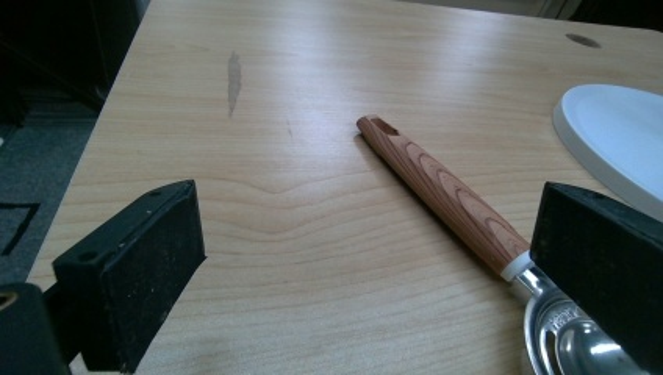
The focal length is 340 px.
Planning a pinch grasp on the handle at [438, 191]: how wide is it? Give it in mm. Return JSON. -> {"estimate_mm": 19}
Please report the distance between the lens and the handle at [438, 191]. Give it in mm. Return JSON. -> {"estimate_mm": 167}
